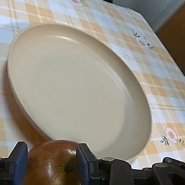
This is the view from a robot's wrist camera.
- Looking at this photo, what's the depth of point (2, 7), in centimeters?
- roughly 31.4cm
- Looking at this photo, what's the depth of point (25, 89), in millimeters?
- roughly 243mm
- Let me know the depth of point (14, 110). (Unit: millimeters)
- roughly 230mm
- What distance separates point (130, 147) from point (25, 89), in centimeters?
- roughly 13.3cm
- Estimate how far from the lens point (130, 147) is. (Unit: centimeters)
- roughly 27.6cm
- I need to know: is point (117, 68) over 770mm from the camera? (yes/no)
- no
